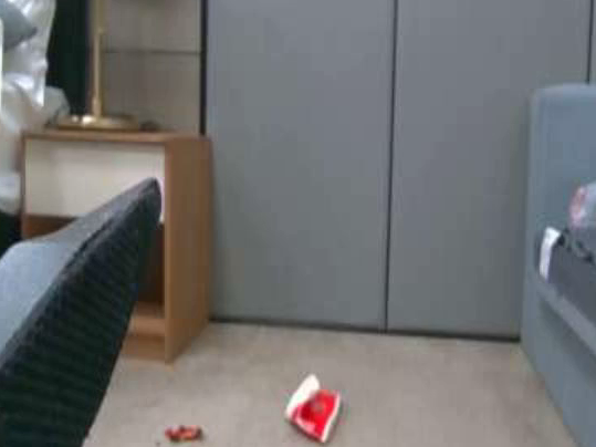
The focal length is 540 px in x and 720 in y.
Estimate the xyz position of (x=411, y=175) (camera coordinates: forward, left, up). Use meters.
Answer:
(1.583, -0.344, 0.109)

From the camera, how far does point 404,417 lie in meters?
1.168

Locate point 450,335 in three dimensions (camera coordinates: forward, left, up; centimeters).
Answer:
(161.3, -46.7, -25.5)

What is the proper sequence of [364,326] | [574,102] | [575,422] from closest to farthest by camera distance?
[575,422], [574,102], [364,326]

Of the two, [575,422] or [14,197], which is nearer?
[575,422]

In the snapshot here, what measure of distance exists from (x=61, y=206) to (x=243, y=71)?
57.2cm

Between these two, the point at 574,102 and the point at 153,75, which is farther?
the point at 153,75

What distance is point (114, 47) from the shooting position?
167.7 cm

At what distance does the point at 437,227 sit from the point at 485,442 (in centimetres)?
60.9

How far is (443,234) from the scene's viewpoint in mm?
1584

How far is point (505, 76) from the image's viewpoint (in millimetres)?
1509

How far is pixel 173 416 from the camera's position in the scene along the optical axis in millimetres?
1186

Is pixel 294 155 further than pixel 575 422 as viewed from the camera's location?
Yes

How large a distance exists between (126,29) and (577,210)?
1325mm

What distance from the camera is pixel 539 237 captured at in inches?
50.73

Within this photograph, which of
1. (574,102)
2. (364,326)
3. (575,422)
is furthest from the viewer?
(364,326)

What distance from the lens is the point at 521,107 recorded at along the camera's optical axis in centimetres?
151.1

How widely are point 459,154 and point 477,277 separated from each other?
0.282 meters

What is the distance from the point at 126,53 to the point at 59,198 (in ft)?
1.420

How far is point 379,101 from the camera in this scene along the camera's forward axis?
5.172 feet

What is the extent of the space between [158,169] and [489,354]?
95.7cm

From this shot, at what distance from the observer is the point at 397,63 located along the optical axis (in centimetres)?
155.6

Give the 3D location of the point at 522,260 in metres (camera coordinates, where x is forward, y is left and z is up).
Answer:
(1.549, -0.671, -0.083)
